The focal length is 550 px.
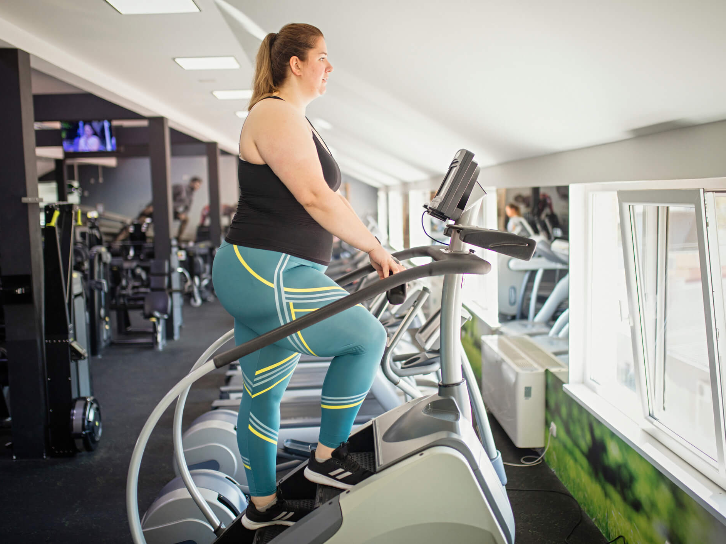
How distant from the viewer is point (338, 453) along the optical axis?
1.75 m

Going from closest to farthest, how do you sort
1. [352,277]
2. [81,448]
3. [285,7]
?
1. [352,277]
2. [285,7]
3. [81,448]

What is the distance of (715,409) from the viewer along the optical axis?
1.83 meters

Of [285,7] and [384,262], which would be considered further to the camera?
[285,7]

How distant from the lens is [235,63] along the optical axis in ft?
15.2

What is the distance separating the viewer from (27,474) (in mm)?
3192

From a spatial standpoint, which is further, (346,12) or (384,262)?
(346,12)

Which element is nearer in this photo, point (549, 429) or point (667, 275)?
point (667, 275)

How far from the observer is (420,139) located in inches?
173

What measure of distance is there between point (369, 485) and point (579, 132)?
1696 mm

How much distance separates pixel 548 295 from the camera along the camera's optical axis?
585 centimetres

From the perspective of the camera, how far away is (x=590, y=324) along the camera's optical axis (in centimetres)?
294

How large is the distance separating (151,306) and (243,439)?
4.67 meters

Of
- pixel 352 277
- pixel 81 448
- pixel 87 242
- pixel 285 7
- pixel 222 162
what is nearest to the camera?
pixel 352 277

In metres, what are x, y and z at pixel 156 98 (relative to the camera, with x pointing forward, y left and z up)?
(6.15, 2.31, 1.94)

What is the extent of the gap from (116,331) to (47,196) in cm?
972

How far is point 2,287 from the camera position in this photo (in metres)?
3.36

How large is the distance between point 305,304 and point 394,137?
147 inches

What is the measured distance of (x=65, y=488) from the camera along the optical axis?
2999 mm

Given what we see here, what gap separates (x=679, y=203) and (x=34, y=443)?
3707 mm

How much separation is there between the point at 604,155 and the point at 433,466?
1.56 m

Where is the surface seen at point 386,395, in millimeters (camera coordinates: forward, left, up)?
(3314, -142, -741)

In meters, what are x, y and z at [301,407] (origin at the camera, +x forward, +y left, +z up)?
(3.58, 0.40, -0.88)
